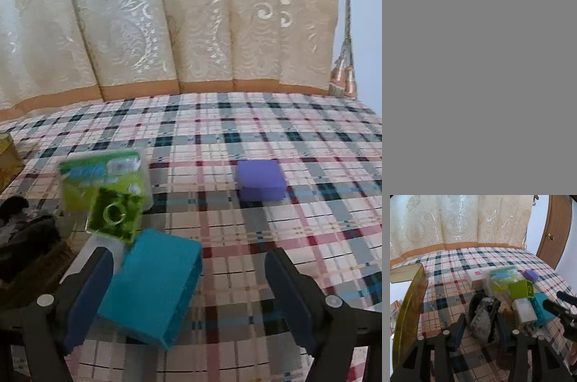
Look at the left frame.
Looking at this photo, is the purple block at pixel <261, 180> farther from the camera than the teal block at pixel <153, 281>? Yes
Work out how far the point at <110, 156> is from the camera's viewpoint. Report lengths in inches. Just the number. 7.5
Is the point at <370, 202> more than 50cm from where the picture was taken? No
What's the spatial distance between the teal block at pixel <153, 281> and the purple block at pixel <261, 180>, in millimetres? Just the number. 126
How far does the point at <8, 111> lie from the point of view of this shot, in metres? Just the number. 0.412
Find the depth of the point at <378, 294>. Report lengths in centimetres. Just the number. 12.9
